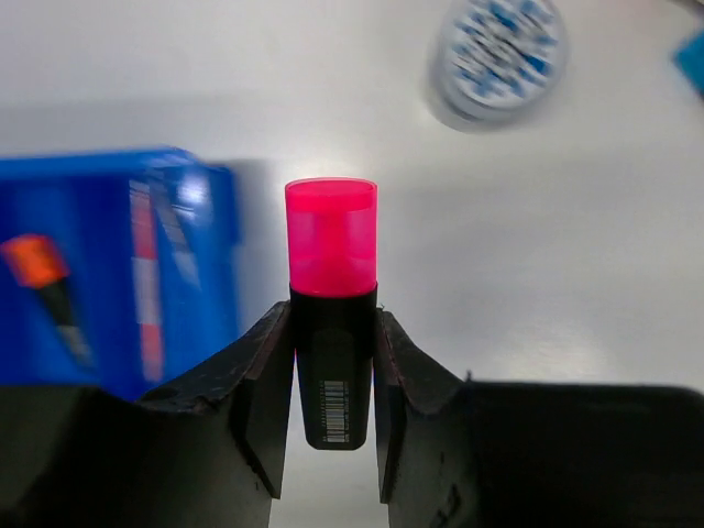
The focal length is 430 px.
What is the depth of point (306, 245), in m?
0.122
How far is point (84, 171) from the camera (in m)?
0.224
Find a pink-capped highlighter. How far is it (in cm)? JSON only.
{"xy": [331, 237], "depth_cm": 11.9}
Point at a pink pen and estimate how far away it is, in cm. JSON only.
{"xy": [143, 275], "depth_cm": 31.2}
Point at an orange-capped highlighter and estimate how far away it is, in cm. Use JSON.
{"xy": [44, 281], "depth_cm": 28.5}
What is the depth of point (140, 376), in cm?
31.7
